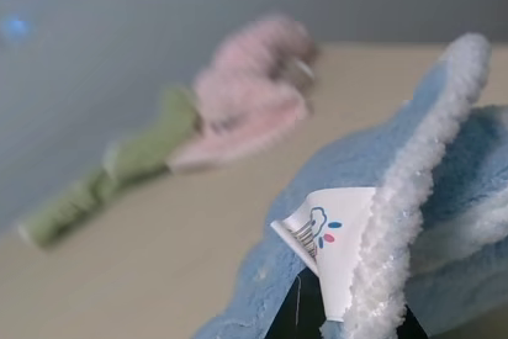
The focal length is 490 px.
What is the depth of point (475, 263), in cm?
12.4
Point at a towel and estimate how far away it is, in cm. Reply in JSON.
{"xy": [491, 220], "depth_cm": 10.9}
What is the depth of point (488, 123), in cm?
11.7
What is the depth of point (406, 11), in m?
1.280
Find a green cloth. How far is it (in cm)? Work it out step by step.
Position in the image: (102, 183)
Edge pixels: (36, 246), (195, 104)
Span in pixels = √((195 − 36)² + (246 − 104)²) = 213 px
Actual span ≈ 27.4 cm
Depth = focal length × actual span / span in pixels = 490 × 27.4 / 213 = 63.0 cm
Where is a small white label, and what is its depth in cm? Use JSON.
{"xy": [324, 232], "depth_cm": 11.3}
